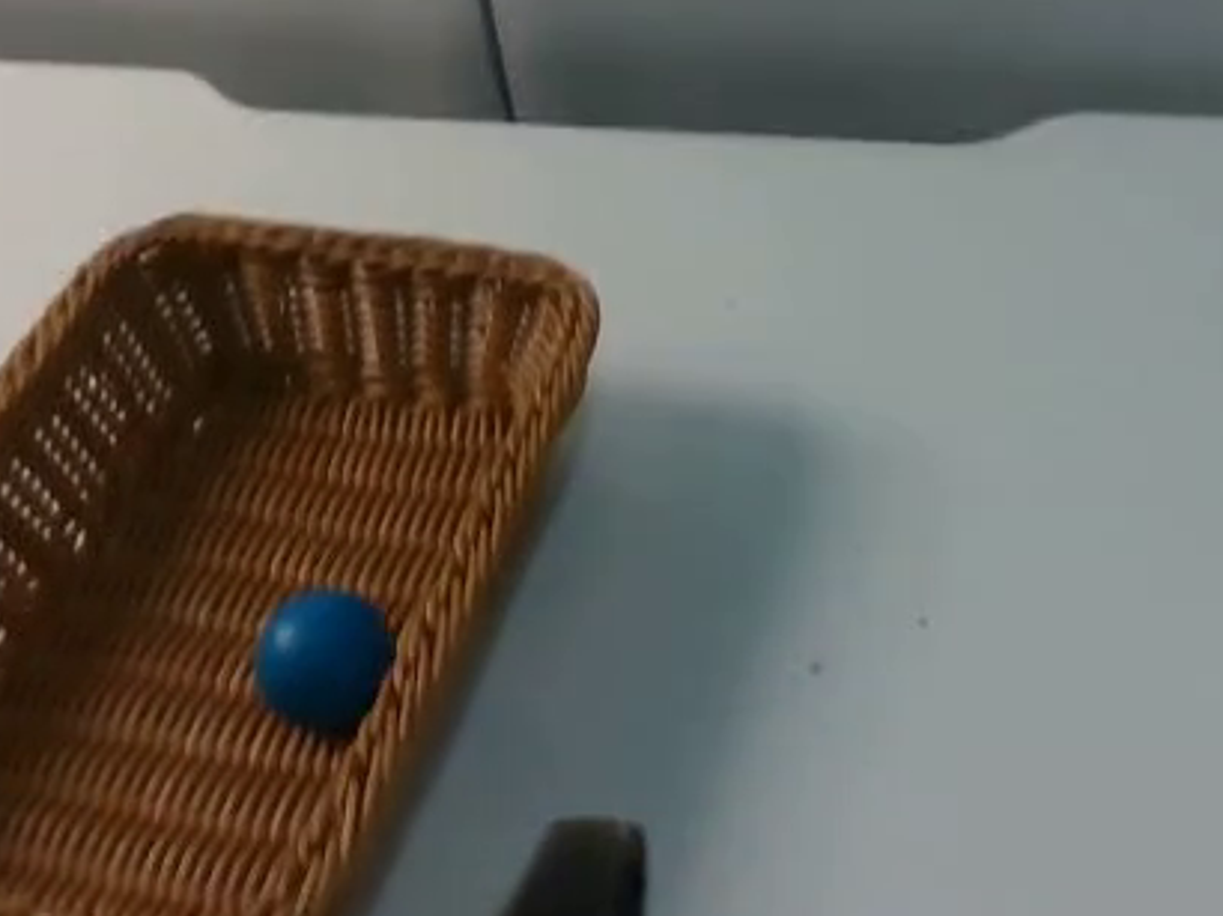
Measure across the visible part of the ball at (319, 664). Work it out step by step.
Real size: about 4.1 cm
Edges: (290, 724), (354, 596)
Size in pixels = sqrt((354 - 290)^2 + (724 - 596)^2) = 143 px
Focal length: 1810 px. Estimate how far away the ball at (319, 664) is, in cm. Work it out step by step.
Distance from the camera = focal length * real size / size in pixels = 1810 * 4.1 / 143 = 51.9 cm
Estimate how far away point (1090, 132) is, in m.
0.763
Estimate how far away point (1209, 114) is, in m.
0.797
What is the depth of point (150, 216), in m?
0.771
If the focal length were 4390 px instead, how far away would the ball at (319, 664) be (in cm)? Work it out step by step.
Distance from the camera = focal length * real size / size in pixels = 4390 * 4.1 / 143 = 125.9 cm
